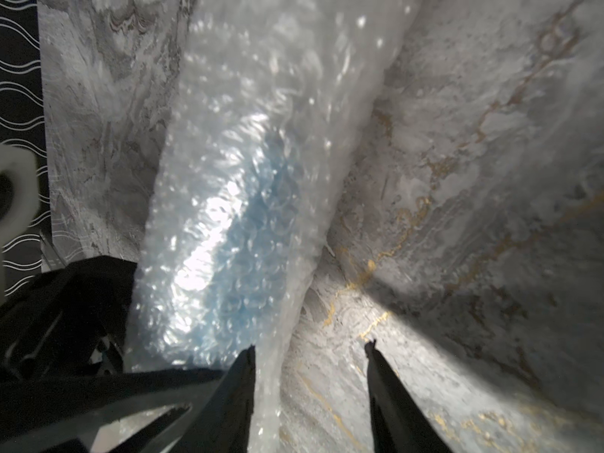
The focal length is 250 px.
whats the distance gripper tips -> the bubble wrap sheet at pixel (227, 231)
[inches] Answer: Around 2.3 in, I'd say.
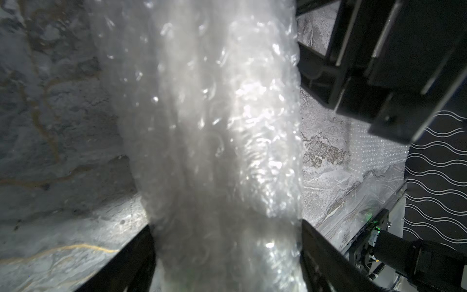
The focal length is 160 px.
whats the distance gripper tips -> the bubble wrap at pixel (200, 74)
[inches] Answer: Around 3.2 in, I'd say.
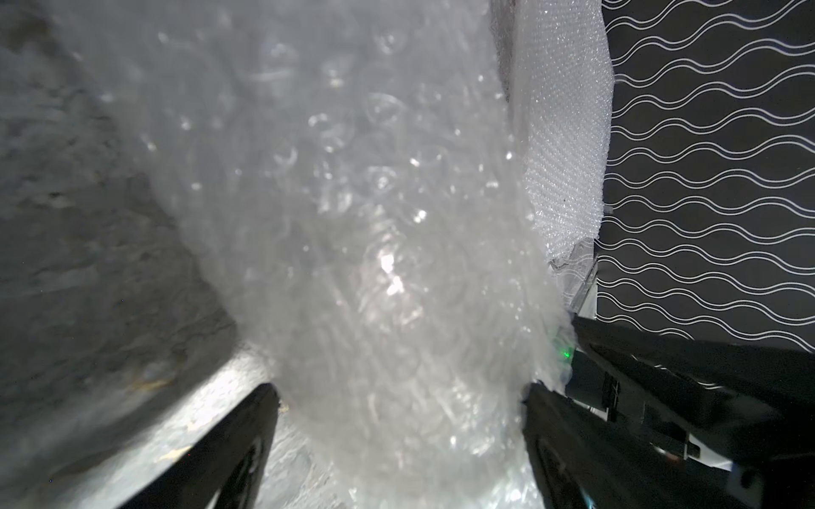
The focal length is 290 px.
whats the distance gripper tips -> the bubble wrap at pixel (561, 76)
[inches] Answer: Around 13.5 in, I'd say.
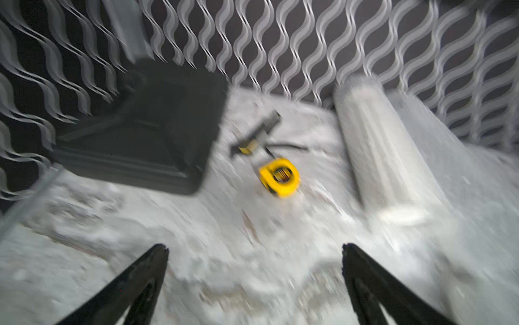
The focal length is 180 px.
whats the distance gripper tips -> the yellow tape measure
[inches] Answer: Around 8.2 in, I'd say.
